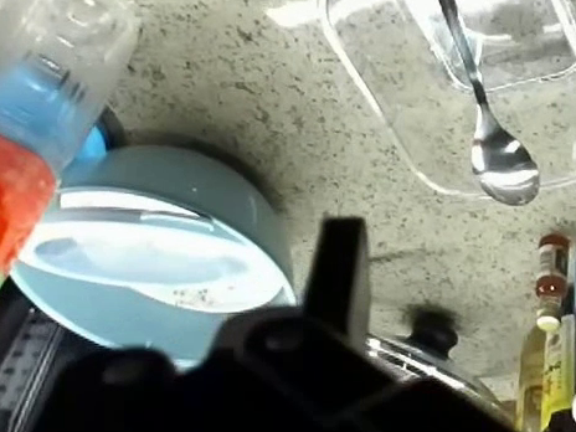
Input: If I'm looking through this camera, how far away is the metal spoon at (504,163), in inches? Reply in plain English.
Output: The metal spoon at (504,163) is at a depth of 21.2 in.
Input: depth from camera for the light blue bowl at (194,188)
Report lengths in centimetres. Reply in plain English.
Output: The light blue bowl at (194,188) is at a depth of 63.8 cm.
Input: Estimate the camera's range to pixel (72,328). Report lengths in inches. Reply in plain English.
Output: The range from the camera to pixel (72,328) is 30.1 in.
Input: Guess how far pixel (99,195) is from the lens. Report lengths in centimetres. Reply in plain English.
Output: Pixel (99,195) sits 61.9 cm from the camera.
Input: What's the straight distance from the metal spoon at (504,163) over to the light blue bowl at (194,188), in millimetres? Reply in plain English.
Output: The distance separating the metal spoon at (504,163) and the light blue bowl at (194,188) is roughly 217 mm.
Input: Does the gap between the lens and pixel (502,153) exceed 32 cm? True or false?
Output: True.
